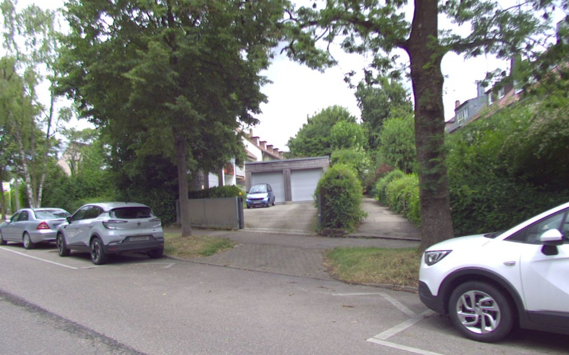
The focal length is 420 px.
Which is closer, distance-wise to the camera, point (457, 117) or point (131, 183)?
point (131, 183)

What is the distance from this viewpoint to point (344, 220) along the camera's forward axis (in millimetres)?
14050

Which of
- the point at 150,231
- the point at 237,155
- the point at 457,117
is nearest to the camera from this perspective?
the point at 150,231

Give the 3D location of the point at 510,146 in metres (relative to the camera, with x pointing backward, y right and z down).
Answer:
(-10.54, 5.55, -0.73)

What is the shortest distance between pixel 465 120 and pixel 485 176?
39223mm

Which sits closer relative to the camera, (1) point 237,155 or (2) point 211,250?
(2) point 211,250

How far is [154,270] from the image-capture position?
9973 millimetres

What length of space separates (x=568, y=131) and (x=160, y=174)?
1587 centimetres

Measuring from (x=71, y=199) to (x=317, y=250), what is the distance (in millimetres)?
26112

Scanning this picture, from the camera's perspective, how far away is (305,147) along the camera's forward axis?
37.9 metres

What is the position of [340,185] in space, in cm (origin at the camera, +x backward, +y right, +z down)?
(-1441, 189, 26)

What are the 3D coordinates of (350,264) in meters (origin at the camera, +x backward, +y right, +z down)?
(-8.77, 1.38, 1.76)

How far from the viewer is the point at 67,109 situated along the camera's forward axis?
26.4m

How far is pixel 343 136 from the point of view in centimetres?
3595

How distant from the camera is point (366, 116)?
195 ft

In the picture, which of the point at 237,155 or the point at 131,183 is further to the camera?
the point at 131,183

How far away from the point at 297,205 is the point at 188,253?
1867cm

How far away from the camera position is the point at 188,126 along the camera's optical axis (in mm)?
11060

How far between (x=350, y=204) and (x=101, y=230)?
7.74 meters

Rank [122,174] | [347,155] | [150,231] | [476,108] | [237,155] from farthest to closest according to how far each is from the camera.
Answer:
[476,108] > [347,155] > [122,174] > [237,155] > [150,231]

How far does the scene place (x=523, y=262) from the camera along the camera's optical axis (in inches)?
163

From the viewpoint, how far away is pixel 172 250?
12179 millimetres

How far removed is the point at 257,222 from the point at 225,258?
867cm
